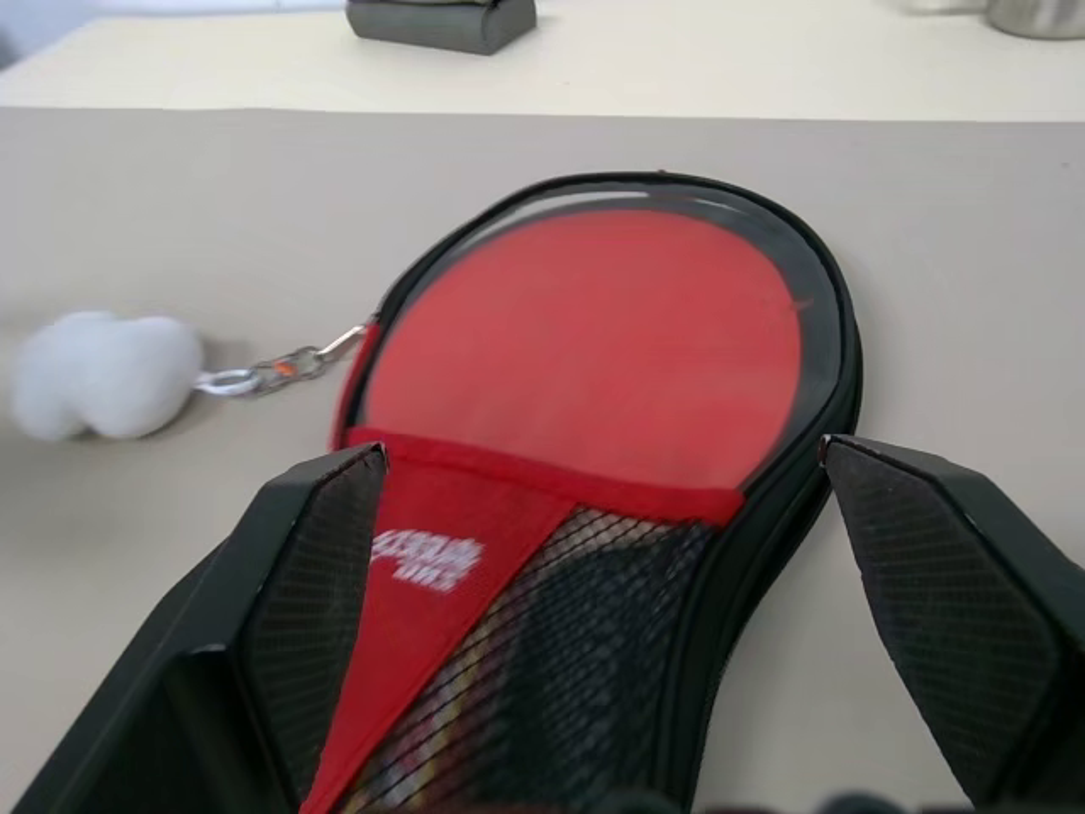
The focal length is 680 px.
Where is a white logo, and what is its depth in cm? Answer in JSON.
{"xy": [434, 560], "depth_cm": 18.5}
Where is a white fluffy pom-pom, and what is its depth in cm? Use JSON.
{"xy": [107, 373], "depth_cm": 24.1}
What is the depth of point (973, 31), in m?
0.405
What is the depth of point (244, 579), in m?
0.064
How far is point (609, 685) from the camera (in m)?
0.162
